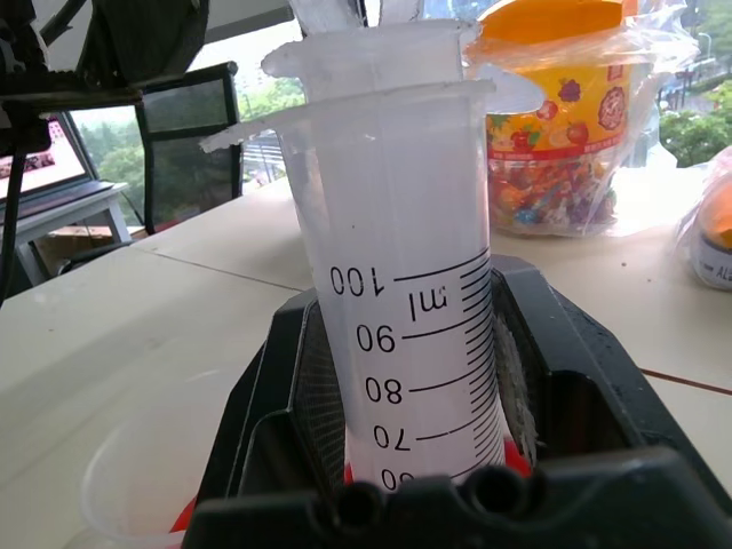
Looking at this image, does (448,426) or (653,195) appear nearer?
(448,426)

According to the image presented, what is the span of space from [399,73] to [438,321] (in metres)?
0.040

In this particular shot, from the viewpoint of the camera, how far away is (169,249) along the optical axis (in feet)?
1.858

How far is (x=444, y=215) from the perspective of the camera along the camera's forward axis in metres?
0.071

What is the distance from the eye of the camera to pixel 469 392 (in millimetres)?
82

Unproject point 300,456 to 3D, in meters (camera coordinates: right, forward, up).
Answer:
(-0.008, 0.064, -0.026)

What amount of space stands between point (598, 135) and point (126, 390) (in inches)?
16.21

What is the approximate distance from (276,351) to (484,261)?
0.125 feet

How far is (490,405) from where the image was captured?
86 millimetres

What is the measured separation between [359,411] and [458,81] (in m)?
0.059

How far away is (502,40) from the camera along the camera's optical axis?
1.173ft

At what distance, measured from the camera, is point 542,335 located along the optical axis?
0.064m

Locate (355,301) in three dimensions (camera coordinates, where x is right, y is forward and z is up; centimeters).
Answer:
(-0.1, 7.5, -0.5)

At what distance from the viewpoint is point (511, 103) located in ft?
0.260

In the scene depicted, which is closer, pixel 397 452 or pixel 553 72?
pixel 397 452

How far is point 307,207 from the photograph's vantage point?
0.074 metres

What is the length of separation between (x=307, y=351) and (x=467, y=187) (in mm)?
37

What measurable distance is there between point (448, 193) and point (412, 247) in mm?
10

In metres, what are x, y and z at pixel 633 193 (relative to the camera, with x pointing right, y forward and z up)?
(0.262, 0.428, 0.077)

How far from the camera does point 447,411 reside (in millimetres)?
81

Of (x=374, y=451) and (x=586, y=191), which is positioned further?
(x=586, y=191)
